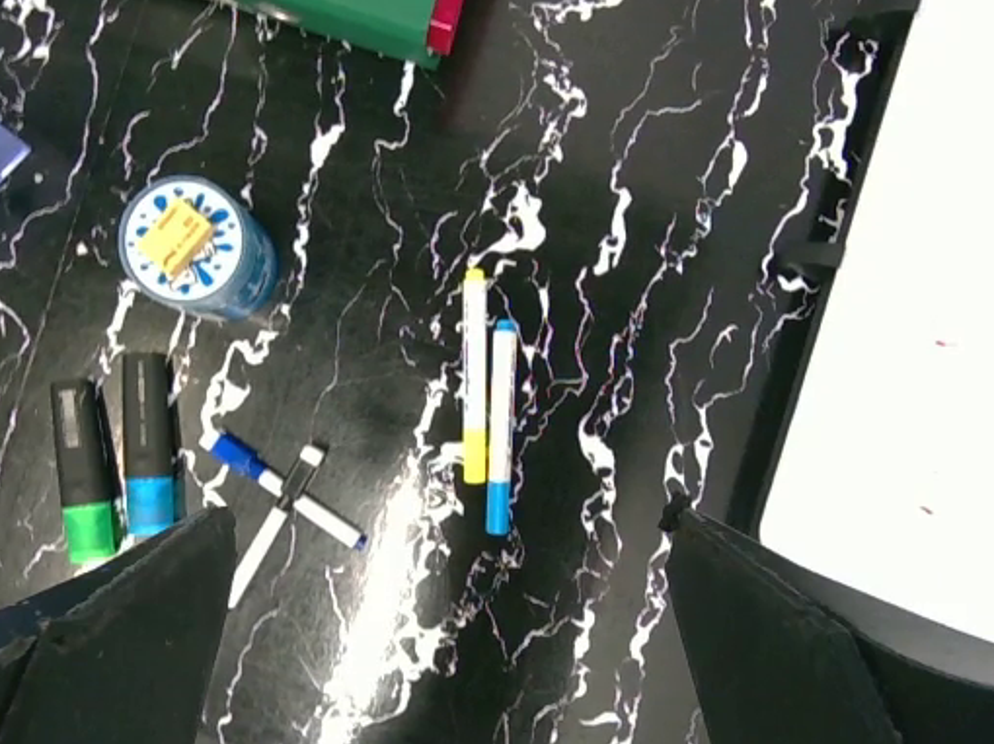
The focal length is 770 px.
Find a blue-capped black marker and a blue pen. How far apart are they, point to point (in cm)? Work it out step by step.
Blue-capped black marker: pixel (145, 369), depth ≈ 44.1 cm
Blue pen: pixel (227, 446), depth ≈ 43.7 cm
Difference across the image ≈ 6.6 cm
Depth difference = 44.1 − 43.7 = 0.4 cm
Straight-line distance = √(difference across the image² + depth difference²) = √(6.6² + 0.4²) = 6.6 cm
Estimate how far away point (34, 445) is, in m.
0.45
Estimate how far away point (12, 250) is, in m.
0.45
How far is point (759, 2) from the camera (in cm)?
44.6
